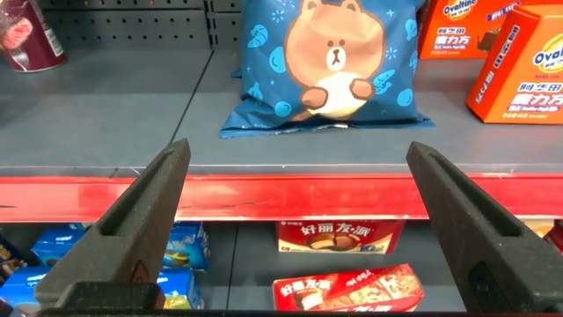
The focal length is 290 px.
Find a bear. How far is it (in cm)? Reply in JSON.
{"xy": [335, 39], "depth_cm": 23.1}
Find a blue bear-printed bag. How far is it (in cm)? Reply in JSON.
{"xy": [331, 56], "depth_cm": 23.5}
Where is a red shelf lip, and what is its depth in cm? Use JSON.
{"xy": [249, 197], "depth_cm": 24.1}
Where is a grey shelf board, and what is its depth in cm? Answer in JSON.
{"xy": [489, 148], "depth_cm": 25.1}
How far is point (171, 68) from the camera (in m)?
0.401
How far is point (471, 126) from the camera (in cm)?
28.0
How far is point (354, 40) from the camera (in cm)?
23.2
